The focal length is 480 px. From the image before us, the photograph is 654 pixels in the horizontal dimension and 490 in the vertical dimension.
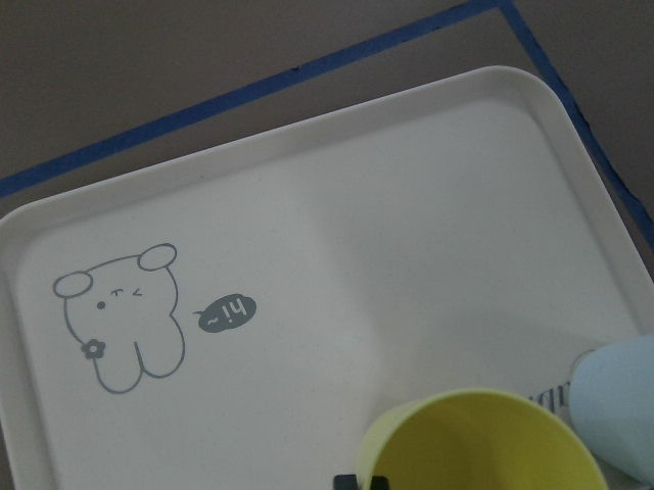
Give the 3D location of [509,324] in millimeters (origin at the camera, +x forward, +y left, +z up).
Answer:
(240, -92, -39)

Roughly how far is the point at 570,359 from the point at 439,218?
9.6cm

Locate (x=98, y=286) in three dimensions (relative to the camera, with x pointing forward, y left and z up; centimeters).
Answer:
(23.0, 11.1, -1.9)

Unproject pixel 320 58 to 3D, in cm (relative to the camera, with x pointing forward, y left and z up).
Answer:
(26.9, 0.4, 10.7)

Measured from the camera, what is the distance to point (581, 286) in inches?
9.70

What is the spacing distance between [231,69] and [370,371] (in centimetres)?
17.8

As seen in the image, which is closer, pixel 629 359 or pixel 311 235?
pixel 629 359

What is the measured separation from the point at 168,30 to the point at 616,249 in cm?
27.2

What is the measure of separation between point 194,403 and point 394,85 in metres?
0.198

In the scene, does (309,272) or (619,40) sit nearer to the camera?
(309,272)

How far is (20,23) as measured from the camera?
262mm

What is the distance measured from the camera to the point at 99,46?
0.262 metres

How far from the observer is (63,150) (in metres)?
0.247

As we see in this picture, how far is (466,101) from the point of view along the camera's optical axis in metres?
0.267

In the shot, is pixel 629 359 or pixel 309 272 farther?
pixel 309 272

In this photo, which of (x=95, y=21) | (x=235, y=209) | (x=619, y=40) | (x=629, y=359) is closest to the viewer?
(x=629, y=359)

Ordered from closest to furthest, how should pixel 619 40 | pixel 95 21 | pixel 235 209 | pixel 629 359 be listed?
pixel 629 359 → pixel 235 209 → pixel 95 21 → pixel 619 40

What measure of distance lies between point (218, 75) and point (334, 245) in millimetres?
116

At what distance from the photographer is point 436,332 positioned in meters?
0.237

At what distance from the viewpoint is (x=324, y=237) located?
9.61 inches

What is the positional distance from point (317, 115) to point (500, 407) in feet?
0.562

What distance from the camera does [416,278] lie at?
0.795 ft

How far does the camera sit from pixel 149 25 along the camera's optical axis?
0.267m
